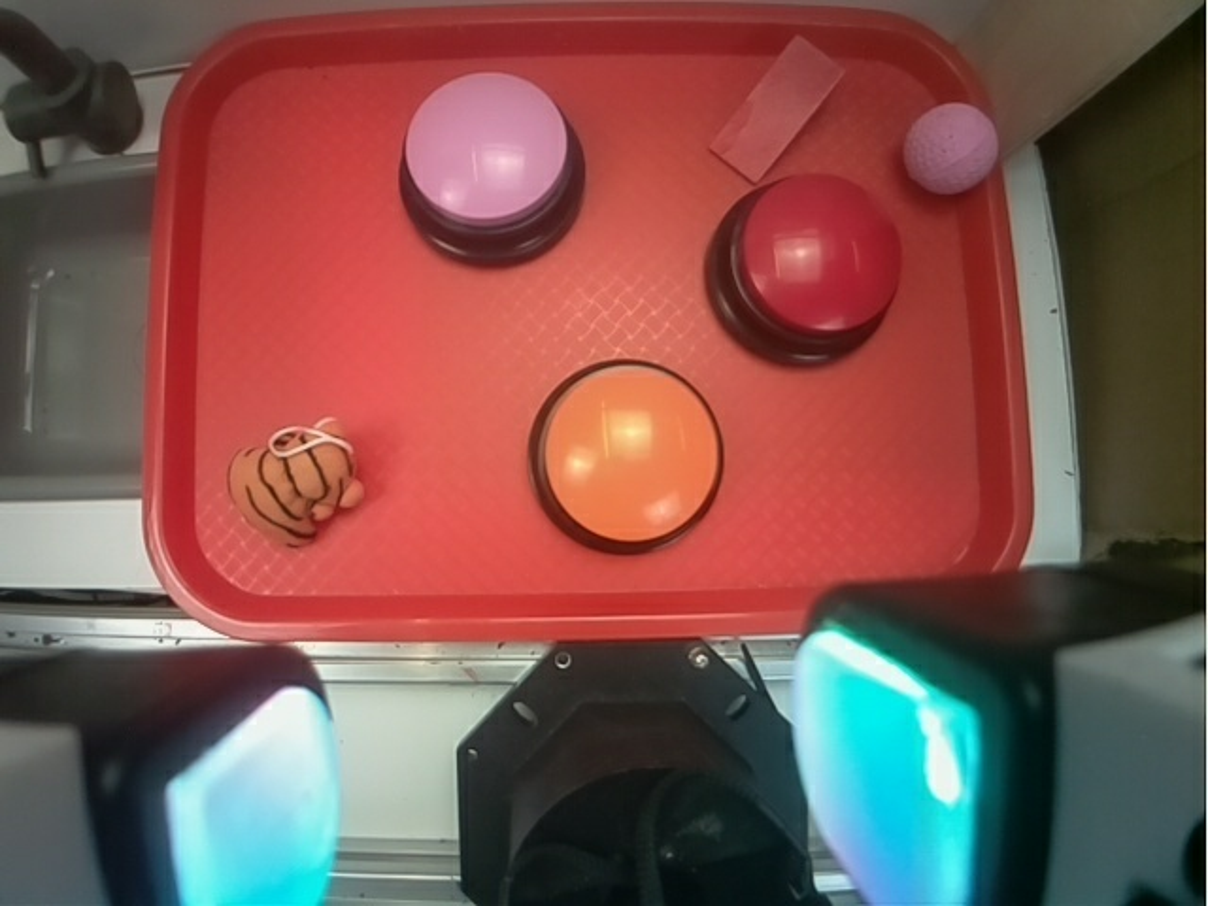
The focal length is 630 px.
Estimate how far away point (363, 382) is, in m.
0.295
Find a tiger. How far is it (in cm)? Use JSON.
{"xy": [297, 487], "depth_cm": 26.0}
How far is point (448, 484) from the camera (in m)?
0.293
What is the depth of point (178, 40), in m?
0.301
